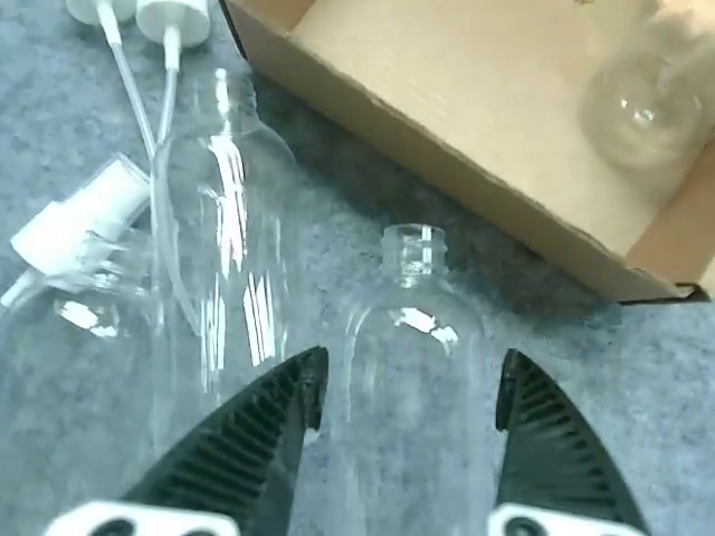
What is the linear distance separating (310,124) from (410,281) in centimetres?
6.4

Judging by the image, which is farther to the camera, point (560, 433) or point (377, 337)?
point (377, 337)

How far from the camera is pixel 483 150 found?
170 mm

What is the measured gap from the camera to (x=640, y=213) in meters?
0.165

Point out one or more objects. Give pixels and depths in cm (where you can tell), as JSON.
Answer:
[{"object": "uncapped clear bottle", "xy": [415, 325]}, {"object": "cardboard box", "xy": [447, 99], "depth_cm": 17.2}]

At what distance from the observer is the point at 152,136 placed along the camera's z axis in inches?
6.79

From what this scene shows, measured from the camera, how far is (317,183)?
17.0 cm

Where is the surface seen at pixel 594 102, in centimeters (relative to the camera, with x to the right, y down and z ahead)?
(7.7, -5.7, 17.2)

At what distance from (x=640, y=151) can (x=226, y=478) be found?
160 mm

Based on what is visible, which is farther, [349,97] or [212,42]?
[212,42]

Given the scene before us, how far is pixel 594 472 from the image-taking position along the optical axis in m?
0.085

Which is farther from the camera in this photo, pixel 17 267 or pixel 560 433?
pixel 17 267

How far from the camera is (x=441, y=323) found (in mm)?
162

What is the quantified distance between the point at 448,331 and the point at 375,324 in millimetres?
23

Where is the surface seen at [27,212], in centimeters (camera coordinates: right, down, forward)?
(-11.4, -1.9, 16.9)

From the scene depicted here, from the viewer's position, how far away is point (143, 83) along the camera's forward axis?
17.6 centimetres

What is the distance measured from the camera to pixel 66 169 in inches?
6.73

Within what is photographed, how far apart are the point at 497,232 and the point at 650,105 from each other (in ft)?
0.226
